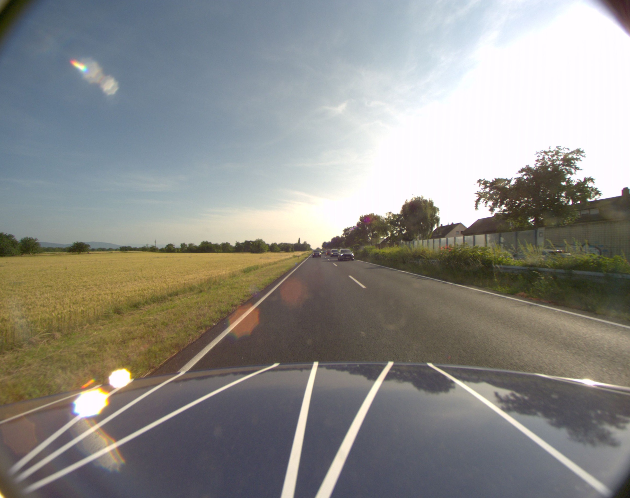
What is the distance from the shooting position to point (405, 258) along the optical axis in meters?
18.3

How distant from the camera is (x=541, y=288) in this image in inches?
292

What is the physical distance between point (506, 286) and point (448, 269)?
4.04 metres

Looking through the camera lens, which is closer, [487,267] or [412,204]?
[487,267]

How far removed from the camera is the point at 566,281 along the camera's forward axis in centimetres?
668

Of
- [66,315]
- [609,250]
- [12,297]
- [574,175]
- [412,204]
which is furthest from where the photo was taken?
[412,204]

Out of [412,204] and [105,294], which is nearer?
[105,294]

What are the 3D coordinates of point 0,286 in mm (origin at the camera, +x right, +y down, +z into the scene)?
(-17694, 1962, 12401)

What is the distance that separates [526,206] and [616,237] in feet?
43.0

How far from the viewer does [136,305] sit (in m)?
8.92

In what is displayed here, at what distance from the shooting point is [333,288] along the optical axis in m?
9.48

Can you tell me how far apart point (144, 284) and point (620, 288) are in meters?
19.1

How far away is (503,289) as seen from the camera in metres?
8.08

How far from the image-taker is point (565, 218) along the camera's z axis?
981 inches

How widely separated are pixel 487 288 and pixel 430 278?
3573mm

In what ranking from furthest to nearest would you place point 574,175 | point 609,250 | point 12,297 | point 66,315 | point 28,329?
point 574,175 → point 609,250 → point 12,297 → point 66,315 → point 28,329

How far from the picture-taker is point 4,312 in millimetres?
7122

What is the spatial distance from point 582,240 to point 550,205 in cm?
1121

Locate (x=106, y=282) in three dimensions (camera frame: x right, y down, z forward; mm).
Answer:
(-12442, 1854, 13112)

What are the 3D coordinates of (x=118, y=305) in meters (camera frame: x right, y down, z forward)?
(-7.87, 2.13, 8.79)

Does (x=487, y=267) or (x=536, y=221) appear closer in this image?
(x=487, y=267)

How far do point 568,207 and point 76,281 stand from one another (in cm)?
4395

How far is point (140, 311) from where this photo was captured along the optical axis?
8474 millimetres
